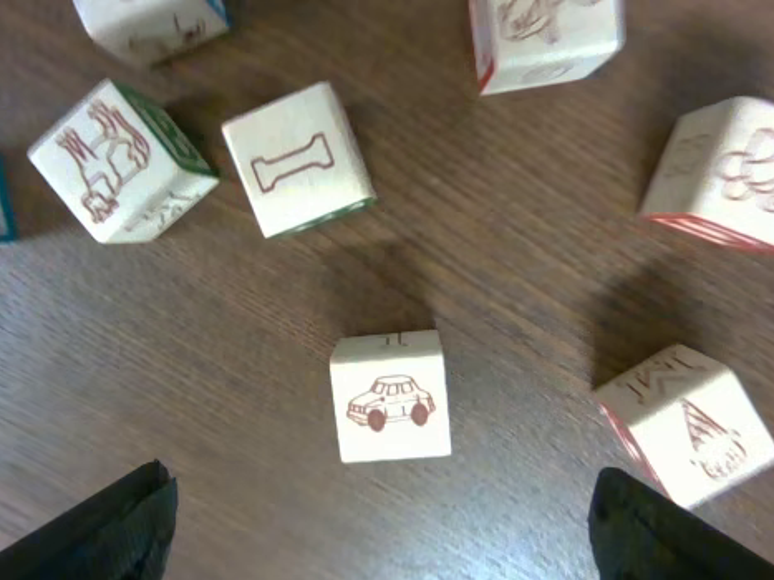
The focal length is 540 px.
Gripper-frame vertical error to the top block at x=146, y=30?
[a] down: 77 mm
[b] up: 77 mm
[b] up: 77 mm
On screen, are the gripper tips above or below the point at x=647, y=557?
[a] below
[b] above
[b] above
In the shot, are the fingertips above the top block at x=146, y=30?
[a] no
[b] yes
[a] no
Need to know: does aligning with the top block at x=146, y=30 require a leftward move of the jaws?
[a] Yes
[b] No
[a] Yes
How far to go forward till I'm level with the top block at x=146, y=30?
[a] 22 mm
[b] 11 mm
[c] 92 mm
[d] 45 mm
[c] 92 mm
